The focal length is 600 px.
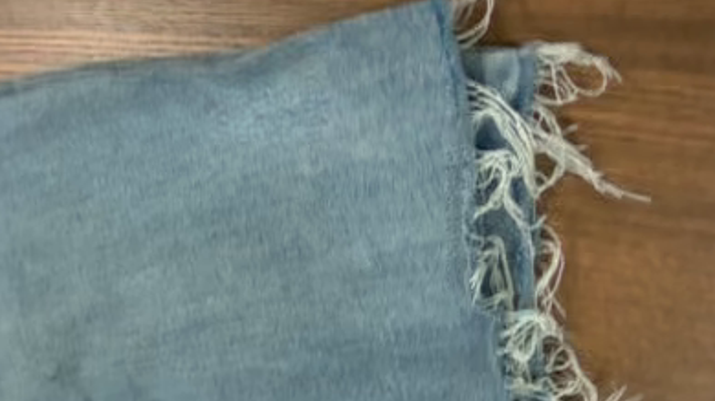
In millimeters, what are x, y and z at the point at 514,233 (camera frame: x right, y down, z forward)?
(47, 10, 184)

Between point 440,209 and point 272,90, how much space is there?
6.9cm

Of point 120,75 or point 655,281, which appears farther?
point 120,75

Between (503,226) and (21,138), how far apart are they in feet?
0.612

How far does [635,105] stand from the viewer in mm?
173

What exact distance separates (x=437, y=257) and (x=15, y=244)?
17.1 centimetres

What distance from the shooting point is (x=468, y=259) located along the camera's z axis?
0.188 meters

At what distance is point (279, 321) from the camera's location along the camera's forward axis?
0.677 feet

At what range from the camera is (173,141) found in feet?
0.696

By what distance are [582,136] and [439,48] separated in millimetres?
50

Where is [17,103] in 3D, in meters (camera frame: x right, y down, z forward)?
(-0.134, -0.038, 0.229)

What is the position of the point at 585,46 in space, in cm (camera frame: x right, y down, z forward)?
(6.5, -4.3, 17.6)

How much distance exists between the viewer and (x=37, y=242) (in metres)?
0.232

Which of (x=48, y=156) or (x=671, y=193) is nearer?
(x=671, y=193)

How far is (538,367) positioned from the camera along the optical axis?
0.605 ft

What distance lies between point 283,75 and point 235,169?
3.6 centimetres

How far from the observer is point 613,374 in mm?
179

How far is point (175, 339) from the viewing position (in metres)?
0.218

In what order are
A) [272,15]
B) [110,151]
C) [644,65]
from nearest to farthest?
[644,65] → [272,15] → [110,151]

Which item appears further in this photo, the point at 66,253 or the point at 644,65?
the point at 66,253

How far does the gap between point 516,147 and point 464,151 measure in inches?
0.59

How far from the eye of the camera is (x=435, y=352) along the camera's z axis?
0.193 metres

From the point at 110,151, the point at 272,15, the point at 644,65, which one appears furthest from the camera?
the point at 110,151
